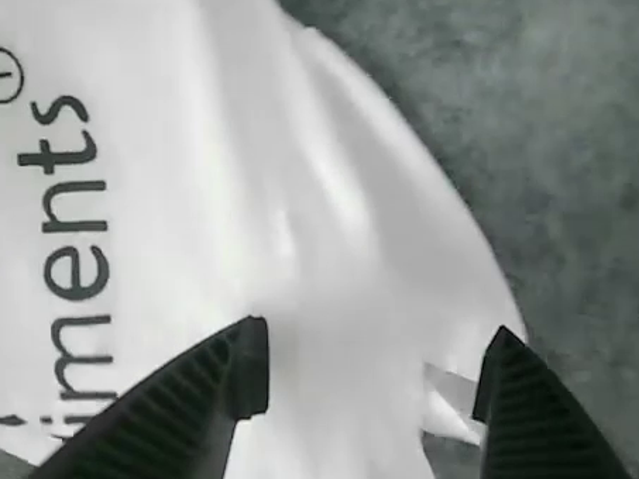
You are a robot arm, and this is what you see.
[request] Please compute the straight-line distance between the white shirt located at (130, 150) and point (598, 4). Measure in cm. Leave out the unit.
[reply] 11.7
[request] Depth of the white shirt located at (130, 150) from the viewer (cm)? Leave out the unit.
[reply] 13.8
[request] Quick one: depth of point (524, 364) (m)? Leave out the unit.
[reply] 0.114
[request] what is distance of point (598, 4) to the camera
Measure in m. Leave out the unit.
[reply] 0.156
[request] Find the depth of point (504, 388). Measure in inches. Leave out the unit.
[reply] 4.2
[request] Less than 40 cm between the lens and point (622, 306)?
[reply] yes
